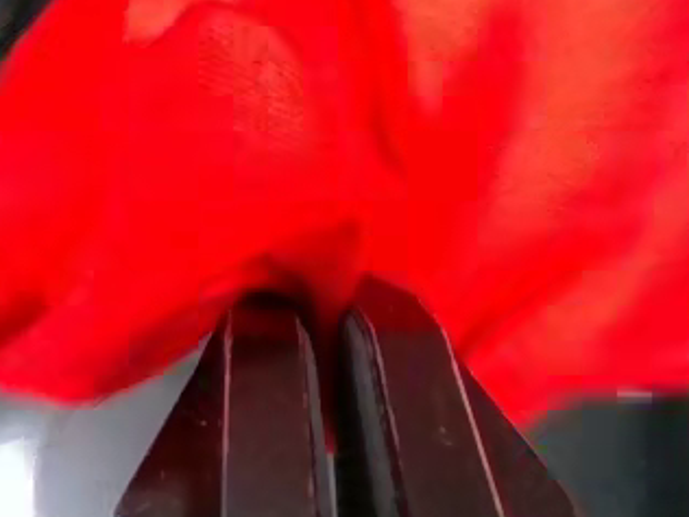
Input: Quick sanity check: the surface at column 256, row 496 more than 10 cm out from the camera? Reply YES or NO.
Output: NO.
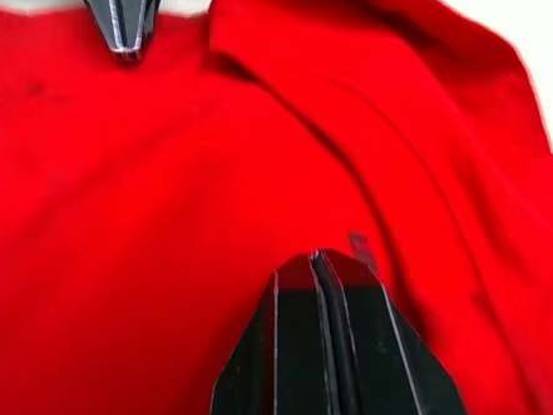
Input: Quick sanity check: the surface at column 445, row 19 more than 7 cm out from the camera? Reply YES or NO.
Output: YES.
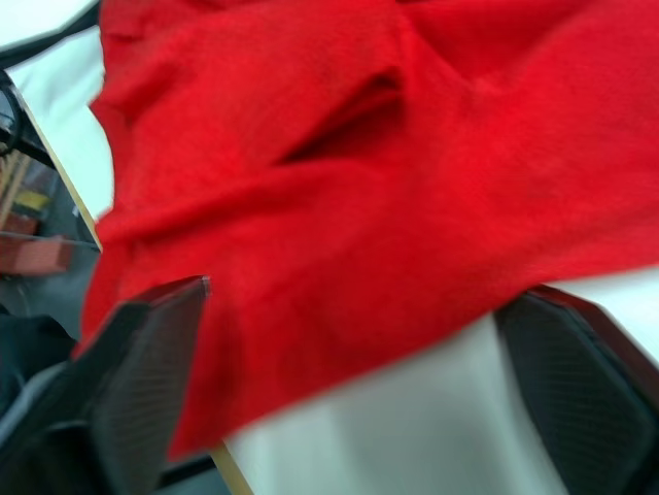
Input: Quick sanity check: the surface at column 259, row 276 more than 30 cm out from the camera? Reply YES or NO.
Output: NO.
